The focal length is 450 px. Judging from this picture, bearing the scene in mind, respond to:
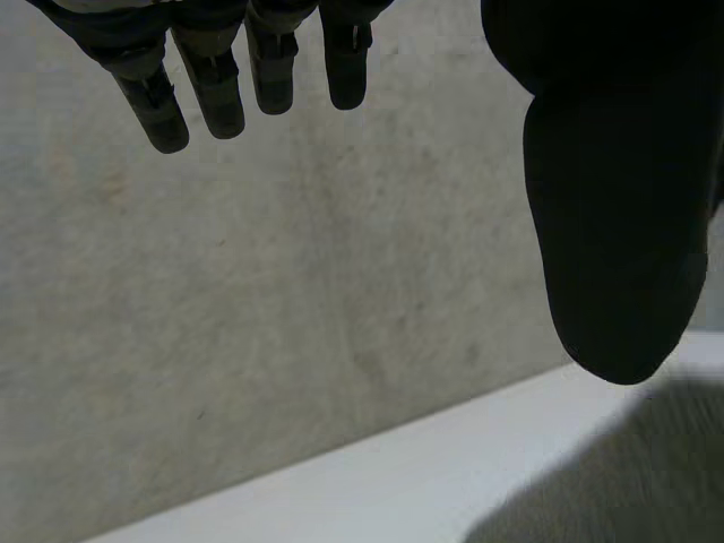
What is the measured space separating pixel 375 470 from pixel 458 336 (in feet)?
0.852

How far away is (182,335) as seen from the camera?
57.2 centimetres

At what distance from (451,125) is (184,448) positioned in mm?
627

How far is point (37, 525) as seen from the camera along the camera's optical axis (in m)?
0.505

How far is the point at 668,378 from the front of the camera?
0.651 meters

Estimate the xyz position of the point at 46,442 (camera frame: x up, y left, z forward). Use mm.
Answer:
(-195, 368, 513)

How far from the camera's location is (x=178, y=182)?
0.581m

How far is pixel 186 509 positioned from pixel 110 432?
0.434 feet

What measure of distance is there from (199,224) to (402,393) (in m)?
0.381

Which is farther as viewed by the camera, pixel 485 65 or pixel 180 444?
pixel 485 65

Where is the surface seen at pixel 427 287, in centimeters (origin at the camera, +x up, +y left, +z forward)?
(-2.0, -10.1, 70.2)

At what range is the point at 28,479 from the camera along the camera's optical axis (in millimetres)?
505

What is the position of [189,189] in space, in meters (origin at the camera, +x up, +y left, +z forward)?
(0.114, 0.229, 0.585)

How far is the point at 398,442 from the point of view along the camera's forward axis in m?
0.614

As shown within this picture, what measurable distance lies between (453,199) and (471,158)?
0.081m

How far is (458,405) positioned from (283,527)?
339 millimetres

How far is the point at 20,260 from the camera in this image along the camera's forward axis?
515mm

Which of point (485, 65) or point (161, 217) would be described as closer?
point (161, 217)

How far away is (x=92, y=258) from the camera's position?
0.541 m

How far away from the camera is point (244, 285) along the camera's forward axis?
603 mm
